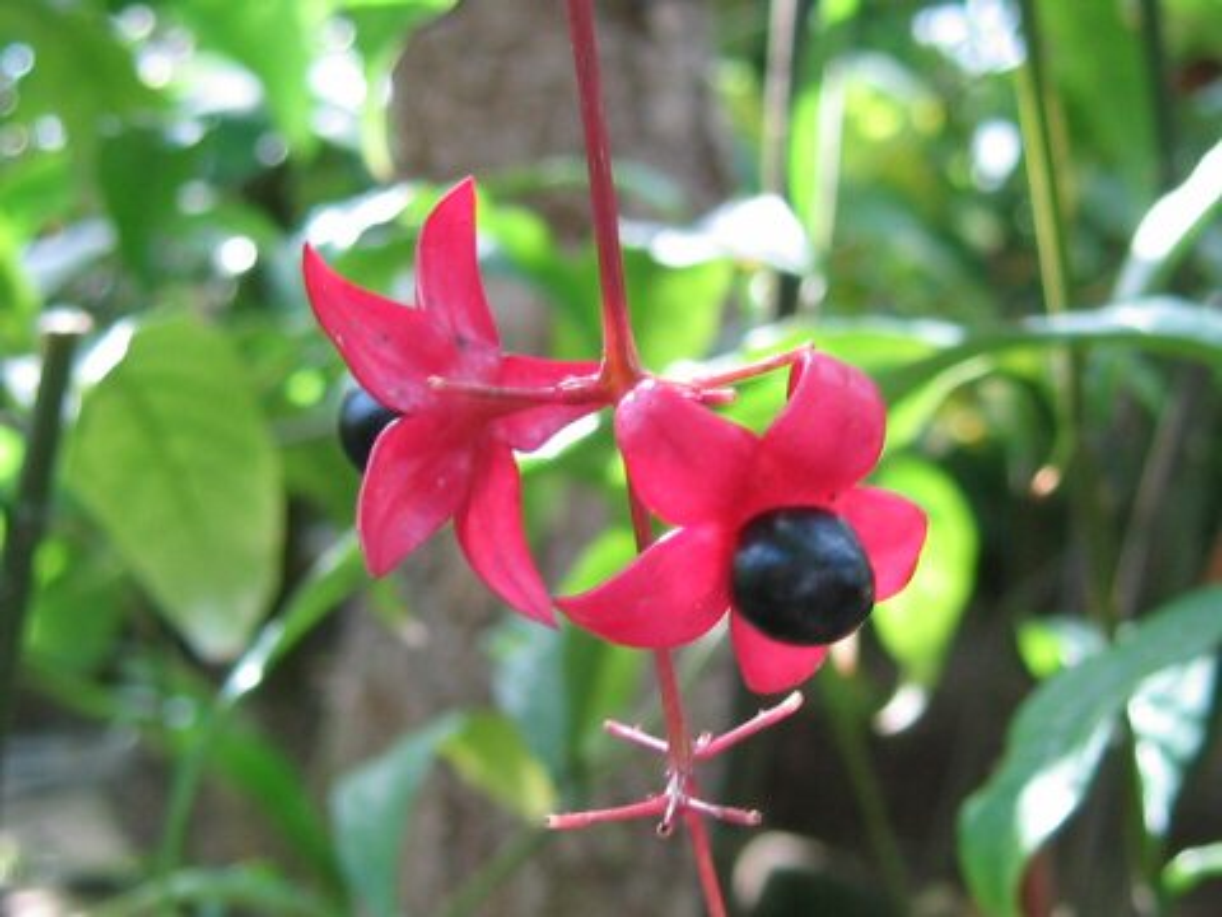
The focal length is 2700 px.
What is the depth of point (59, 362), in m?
0.219
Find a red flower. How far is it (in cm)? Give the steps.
Pixel: (446, 408)
Edges: (426, 220), (523, 612)
Apparent span = √((523 − 426)² + (612 − 220)²) = 404 px
Actual span ≈ 2.3 cm
Distance from the camera = focal length × actual span / apparent span = 2700 × 2.3 / 404 = 15.4 cm
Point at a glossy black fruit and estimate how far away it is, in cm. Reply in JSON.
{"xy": [803, 576], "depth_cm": 14.1}
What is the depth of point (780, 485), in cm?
14.7
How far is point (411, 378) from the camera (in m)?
0.152
